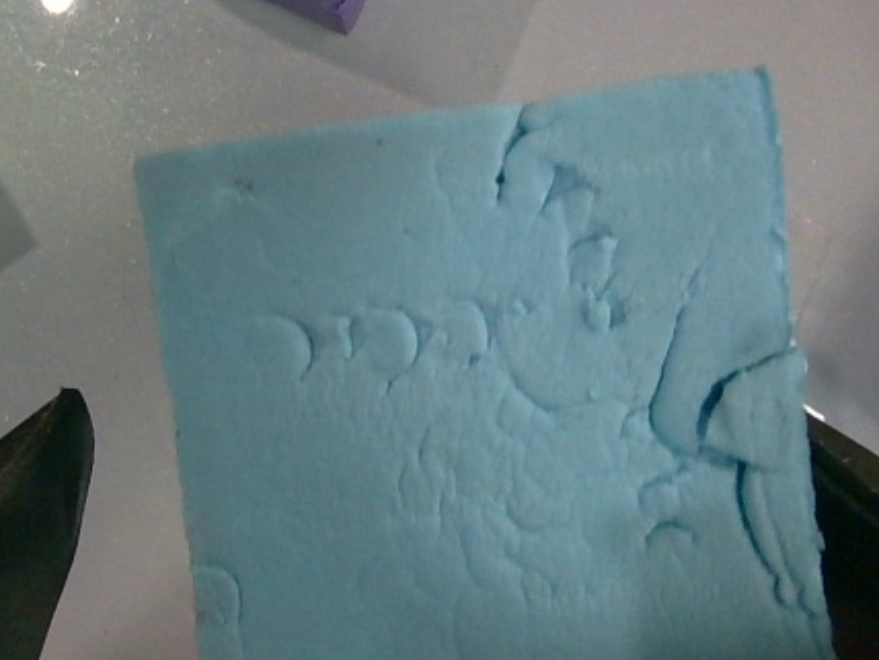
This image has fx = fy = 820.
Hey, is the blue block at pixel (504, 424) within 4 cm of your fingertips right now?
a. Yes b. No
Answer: a.
